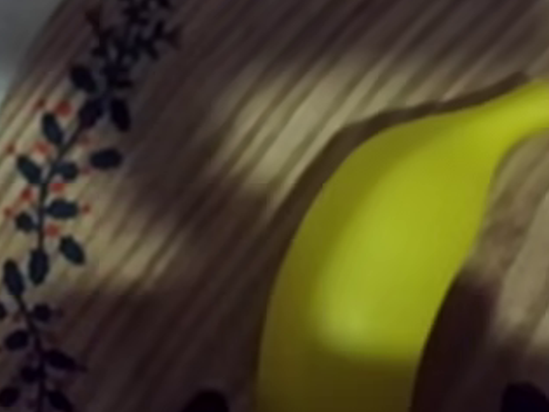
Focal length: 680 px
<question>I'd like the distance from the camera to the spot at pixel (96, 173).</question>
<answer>0.17 m</answer>
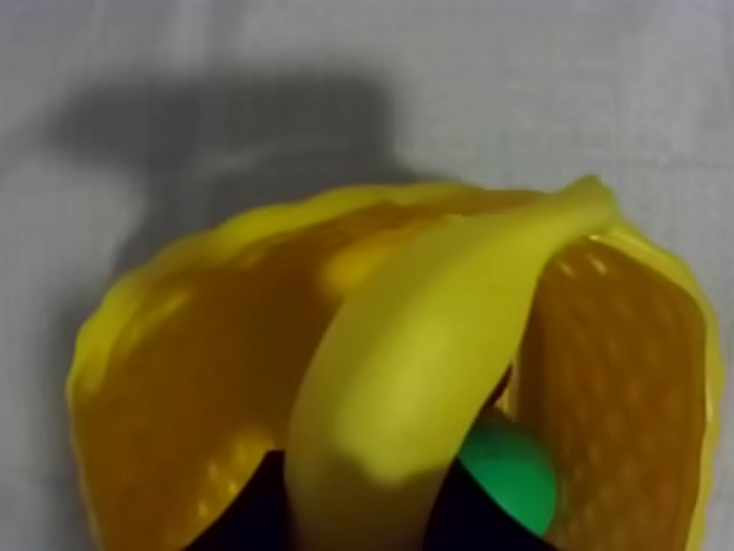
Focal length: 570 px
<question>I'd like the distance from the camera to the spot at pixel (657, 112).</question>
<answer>0.24 m</answer>
